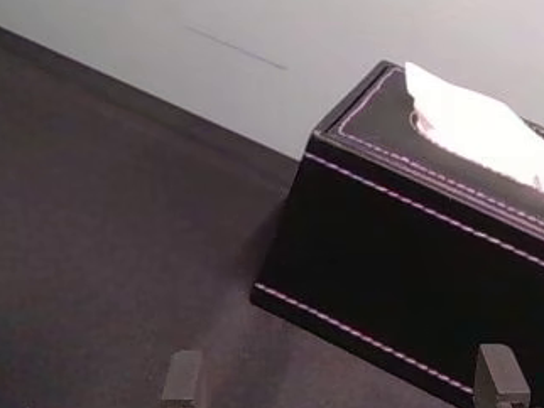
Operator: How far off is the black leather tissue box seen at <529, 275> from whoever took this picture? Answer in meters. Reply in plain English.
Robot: The estimated depth of the black leather tissue box seen at <529, 275> from the camera is 0.258 meters.
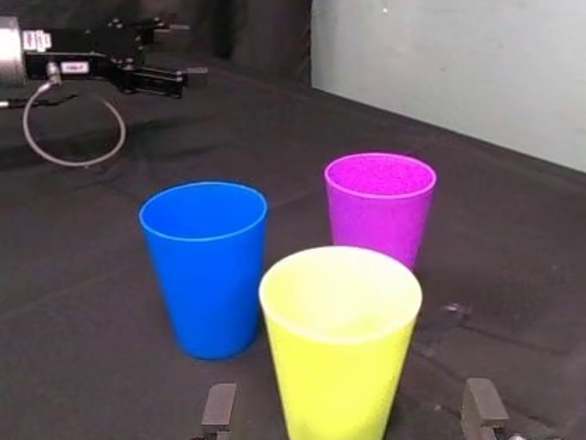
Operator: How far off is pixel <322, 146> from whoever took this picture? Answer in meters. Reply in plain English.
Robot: The estimated depth of pixel <322, 146> from the camera is 0.584 meters.
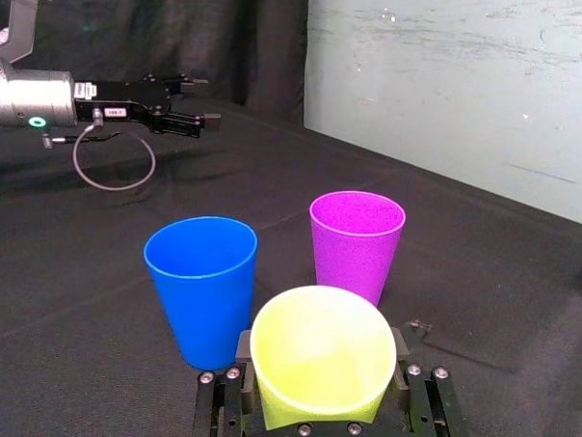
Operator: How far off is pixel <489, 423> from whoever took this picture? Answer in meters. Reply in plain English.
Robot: The estimated depth of pixel <489, 423> from the camera is 0.208 meters.
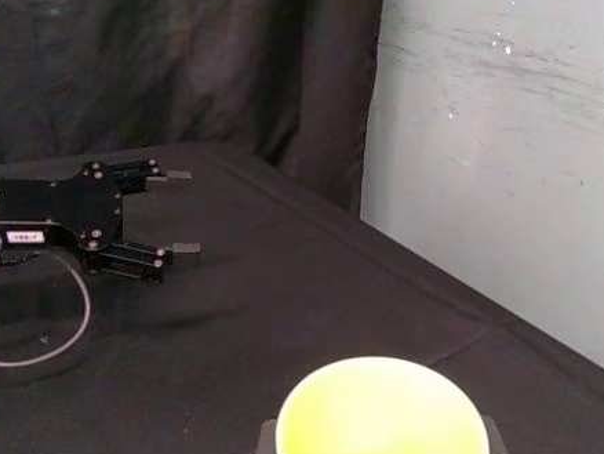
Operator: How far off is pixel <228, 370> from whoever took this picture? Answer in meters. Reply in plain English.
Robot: The estimated depth of pixel <228, 370> from the camera is 0.400 meters.
